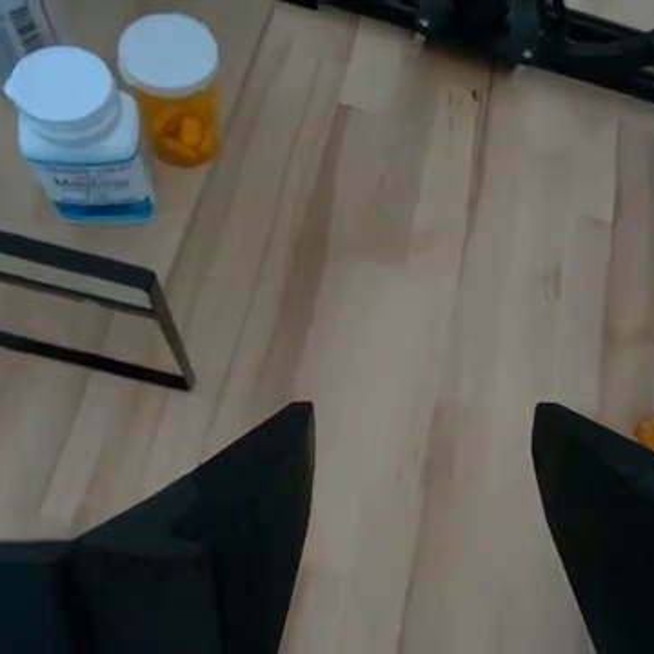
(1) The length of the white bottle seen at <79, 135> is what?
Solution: My estimate is 0.085 meters.
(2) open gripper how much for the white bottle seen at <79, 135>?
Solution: It's about 0.051 meters across.
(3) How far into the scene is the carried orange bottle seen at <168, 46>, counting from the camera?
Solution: 0.275 meters, roughly.
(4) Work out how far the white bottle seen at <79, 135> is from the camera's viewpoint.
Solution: Maybe 0.241 meters.
